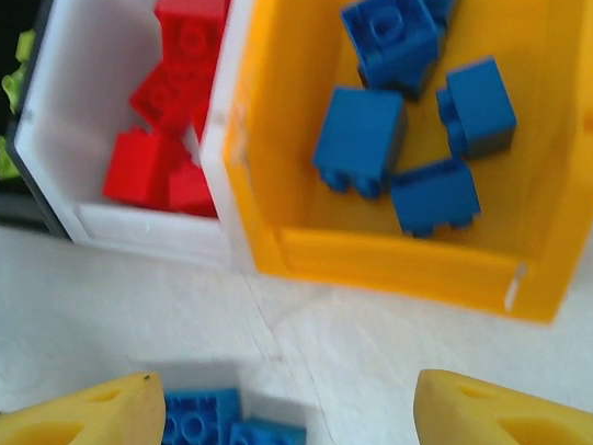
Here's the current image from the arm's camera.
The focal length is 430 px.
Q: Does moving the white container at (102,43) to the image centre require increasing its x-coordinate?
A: yes
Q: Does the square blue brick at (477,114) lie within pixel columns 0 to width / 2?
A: no
